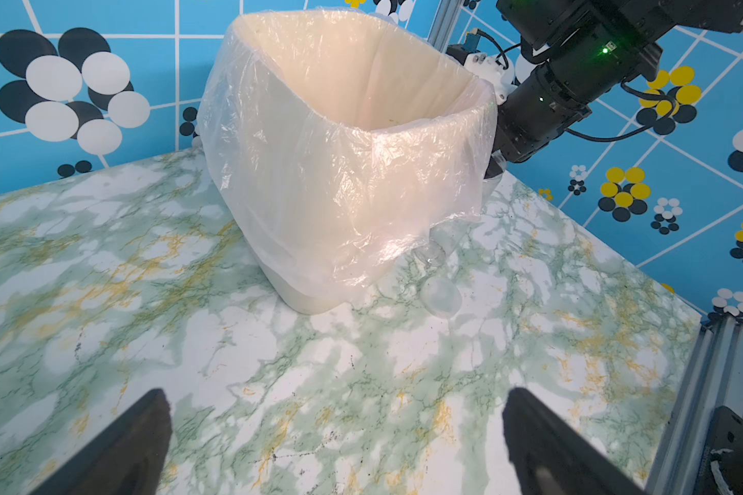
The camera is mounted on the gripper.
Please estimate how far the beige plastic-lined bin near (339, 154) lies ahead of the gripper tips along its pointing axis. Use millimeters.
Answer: 162 millimeters
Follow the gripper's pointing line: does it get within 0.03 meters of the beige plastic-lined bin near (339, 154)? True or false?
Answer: true
